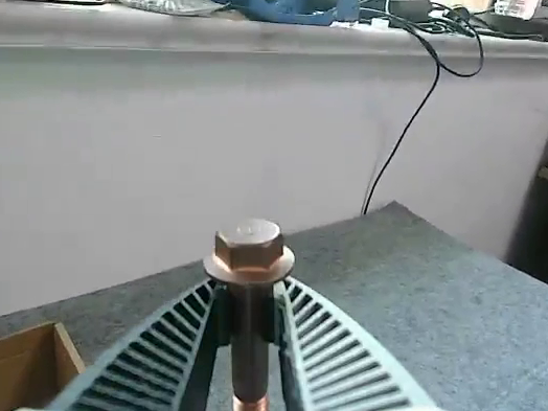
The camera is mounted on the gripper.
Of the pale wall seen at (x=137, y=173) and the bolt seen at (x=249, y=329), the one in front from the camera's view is the bolt.
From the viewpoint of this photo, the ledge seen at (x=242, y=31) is 408 mm away.
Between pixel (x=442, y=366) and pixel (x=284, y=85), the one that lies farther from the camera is pixel (x=284, y=85).
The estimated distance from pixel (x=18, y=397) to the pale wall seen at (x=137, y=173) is 204 mm.
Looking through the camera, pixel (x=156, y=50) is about 395 mm away.
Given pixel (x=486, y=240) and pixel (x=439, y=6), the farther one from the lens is pixel (x=486, y=240).
